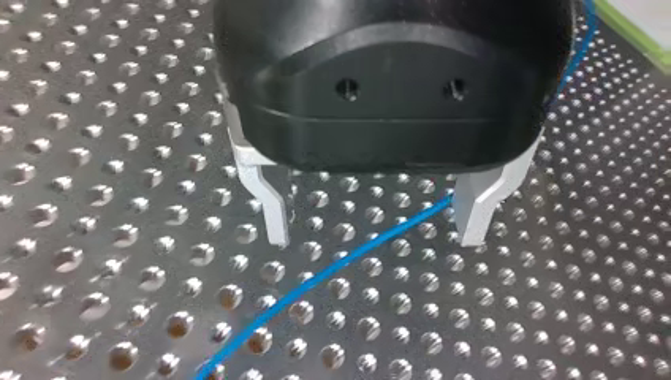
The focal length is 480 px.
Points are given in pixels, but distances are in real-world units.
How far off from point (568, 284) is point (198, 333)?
183 mm

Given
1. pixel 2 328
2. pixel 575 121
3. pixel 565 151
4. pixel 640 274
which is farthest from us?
pixel 575 121

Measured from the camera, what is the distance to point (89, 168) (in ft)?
0.617

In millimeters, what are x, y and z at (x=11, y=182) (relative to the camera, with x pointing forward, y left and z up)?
(174, 119, 8)

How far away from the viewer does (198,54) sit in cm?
24.5

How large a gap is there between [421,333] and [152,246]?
0.112 m

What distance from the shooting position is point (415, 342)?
0.641 feet

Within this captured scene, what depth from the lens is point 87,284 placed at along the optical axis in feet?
0.537

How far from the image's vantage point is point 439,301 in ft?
0.692

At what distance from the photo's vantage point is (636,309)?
252 millimetres

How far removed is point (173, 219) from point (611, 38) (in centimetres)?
44.4

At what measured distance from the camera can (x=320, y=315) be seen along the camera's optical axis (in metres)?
0.187

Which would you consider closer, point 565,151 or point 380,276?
point 380,276

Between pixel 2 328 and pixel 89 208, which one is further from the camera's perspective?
pixel 89 208

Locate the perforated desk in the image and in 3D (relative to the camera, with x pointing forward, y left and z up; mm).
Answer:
(95, 238), at (173, 88, -12)

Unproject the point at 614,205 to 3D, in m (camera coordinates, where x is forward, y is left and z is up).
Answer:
(0.297, -0.169, 0.000)

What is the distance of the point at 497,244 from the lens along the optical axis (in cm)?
24.4
